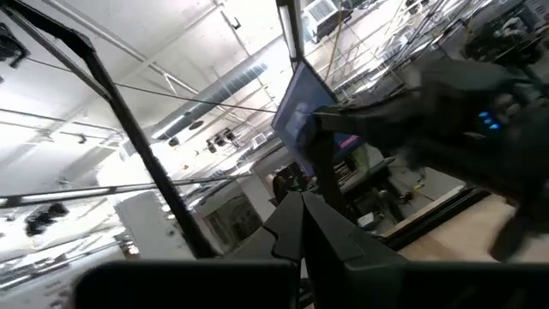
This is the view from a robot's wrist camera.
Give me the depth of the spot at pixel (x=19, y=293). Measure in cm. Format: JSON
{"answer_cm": 363.2}

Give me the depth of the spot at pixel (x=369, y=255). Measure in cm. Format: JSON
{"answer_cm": 6.0}

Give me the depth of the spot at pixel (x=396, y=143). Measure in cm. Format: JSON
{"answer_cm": 36.5}

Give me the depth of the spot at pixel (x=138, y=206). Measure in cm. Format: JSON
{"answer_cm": 400.7}

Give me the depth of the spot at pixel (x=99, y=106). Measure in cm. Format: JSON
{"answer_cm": 322.6}

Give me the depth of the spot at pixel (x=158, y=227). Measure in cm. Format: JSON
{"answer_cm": 400.7}

